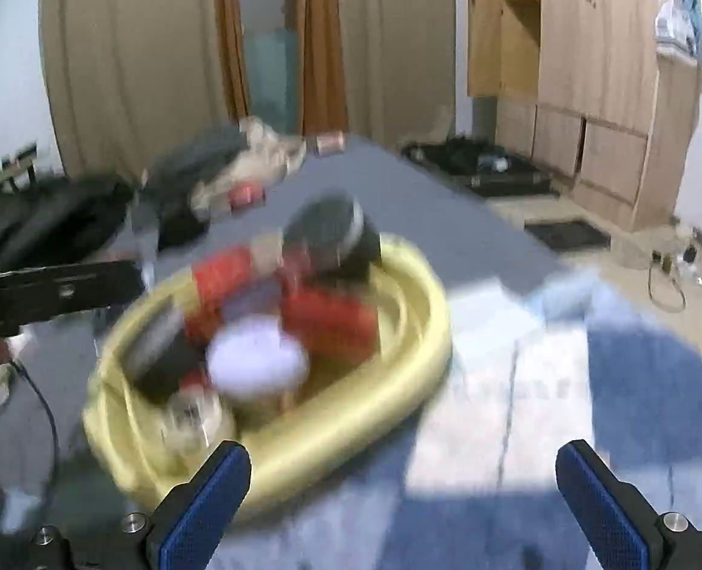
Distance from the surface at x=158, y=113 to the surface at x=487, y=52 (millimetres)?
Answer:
Approx. 1667 mm.
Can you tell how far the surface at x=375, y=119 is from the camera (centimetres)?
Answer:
Approx. 183.5 cm.
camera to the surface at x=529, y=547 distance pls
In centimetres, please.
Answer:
Approx. 12.4 cm.
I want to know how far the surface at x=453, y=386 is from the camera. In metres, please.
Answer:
Approx. 0.215 m.
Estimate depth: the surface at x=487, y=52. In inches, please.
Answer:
Approx. 65.6 in.
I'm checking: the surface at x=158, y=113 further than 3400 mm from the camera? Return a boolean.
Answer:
False
